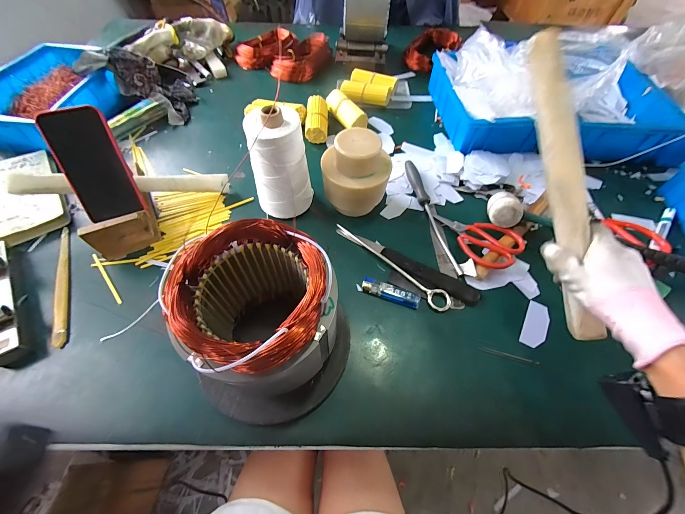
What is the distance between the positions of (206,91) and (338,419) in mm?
780

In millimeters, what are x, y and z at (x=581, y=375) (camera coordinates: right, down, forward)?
(306, 152, 374)

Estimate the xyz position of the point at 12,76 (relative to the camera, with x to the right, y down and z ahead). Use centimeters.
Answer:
(-67.6, -37.1, 59.8)

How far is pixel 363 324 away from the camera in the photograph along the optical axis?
41.3 centimetres

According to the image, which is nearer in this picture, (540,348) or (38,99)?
(540,348)

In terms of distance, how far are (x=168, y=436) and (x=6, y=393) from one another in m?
0.198

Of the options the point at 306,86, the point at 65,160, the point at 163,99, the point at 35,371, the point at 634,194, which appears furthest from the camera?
the point at 306,86

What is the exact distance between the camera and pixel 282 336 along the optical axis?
0.232 meters

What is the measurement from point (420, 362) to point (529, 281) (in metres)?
0.215

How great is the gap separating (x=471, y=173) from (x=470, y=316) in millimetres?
279

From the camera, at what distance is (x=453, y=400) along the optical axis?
1.208ft

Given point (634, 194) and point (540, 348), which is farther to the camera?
point (634, 194)

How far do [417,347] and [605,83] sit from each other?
0.531 m

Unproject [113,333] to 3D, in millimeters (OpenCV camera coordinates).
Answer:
(-311, 103, 395)

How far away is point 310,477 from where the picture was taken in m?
0.518

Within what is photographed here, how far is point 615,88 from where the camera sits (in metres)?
0.611

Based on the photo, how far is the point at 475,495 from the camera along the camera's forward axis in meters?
0.869

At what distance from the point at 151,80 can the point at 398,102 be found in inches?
22.77

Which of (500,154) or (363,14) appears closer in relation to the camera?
(500,154)

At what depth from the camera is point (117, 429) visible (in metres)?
0.341

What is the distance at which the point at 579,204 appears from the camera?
30.9 cm

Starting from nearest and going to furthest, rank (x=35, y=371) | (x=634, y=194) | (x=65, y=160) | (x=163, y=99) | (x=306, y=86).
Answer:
(x=35, y=371) < (x=65, y=160) < (x=634, y=194) < (x=163, y=99) < (x=306, y=86)

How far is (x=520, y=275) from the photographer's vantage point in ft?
1.485
